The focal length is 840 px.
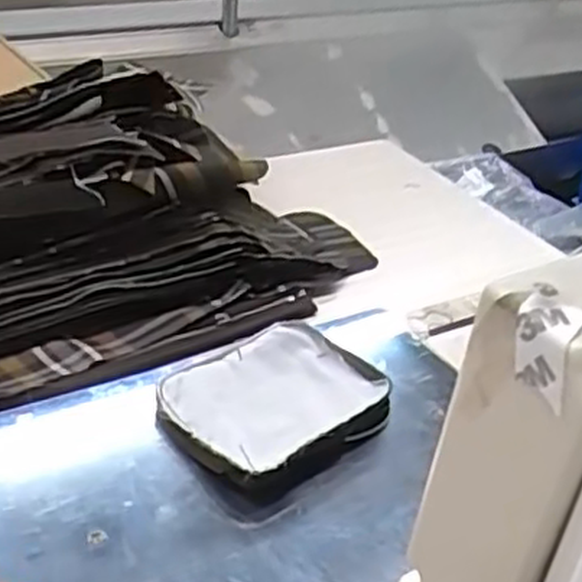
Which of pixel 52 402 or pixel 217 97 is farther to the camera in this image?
pixel 217 97

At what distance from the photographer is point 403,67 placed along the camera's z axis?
1441 millimetres

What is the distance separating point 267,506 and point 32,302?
9.31 inches

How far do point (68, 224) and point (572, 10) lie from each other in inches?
50.47

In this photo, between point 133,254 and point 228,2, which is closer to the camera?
point 133,254

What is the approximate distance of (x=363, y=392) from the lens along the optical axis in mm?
542

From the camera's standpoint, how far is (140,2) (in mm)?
1196

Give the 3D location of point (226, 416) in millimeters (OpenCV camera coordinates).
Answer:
(-41, 79, 520)

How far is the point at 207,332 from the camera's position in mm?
630

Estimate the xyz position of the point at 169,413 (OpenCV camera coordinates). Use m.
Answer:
(-0.076, 0.076, 0.517)

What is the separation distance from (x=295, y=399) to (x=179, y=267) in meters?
0.170

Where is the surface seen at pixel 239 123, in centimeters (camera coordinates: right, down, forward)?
(-7.5, -24.2, 122.9)

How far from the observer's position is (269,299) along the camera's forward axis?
0.675 meters

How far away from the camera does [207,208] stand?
70.2 centimetres

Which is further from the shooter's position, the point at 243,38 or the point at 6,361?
the point at 243,38

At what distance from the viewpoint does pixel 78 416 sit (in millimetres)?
538

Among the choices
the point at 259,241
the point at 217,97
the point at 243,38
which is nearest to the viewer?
the point at 259,241

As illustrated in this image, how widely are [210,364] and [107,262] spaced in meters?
0.127

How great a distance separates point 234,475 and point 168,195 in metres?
0.279

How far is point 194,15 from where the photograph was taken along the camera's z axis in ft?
4.125

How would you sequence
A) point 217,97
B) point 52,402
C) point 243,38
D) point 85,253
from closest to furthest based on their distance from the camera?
point 52,402 → point 85,253 → point 217,97 → point 243,38

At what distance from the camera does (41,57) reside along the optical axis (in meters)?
1.219

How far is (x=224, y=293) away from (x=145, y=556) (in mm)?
262
